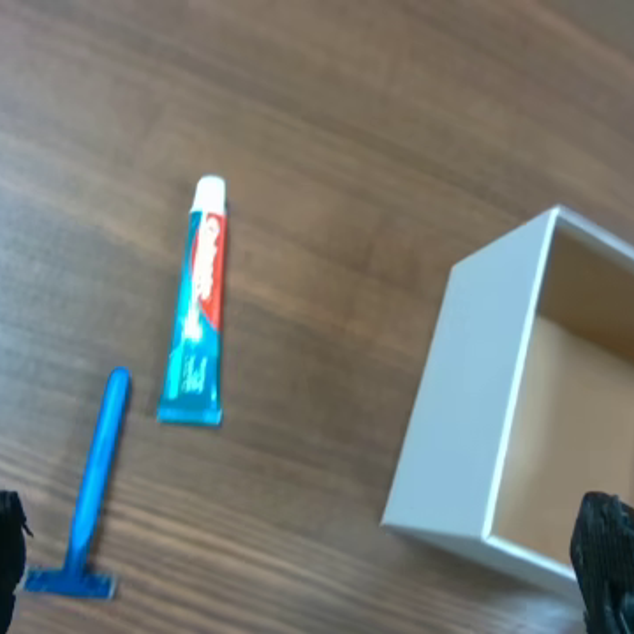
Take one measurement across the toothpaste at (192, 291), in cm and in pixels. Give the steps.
True span ≈ 13.2 cm
Edge pixels: (189, 422), (195, 197)
Span in pixels = sqrt((195 - 189)^2 + (422 - 197)^2) = 225 px
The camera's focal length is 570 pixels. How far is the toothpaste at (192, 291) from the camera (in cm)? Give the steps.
Depth = focal length * true span / span in pixels = 570 * 13.2 / 225 = 33.4 cm
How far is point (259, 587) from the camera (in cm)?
31.0
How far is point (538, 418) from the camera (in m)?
0.397
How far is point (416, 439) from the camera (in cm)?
34.4
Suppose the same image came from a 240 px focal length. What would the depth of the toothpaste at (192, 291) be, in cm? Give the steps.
Depth = focal length * true span / span in pixels = 240 * 13.2 / 225 = 14.1 cm
